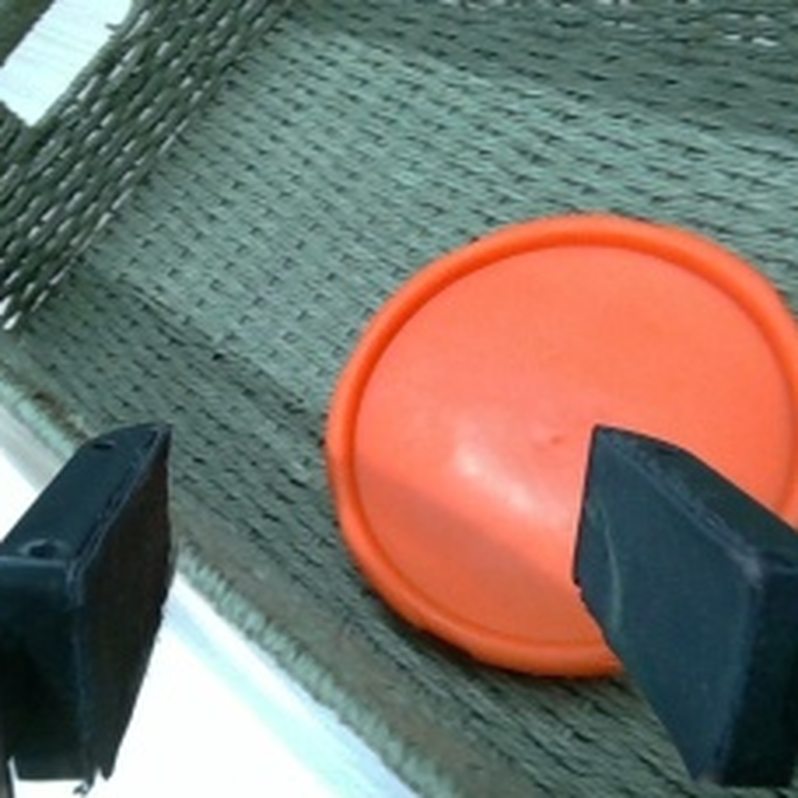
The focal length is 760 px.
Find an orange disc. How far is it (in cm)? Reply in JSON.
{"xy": [540, 400], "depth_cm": 24.7}
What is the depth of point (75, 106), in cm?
35.5
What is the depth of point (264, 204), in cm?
35.9
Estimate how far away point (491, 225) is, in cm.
30.0
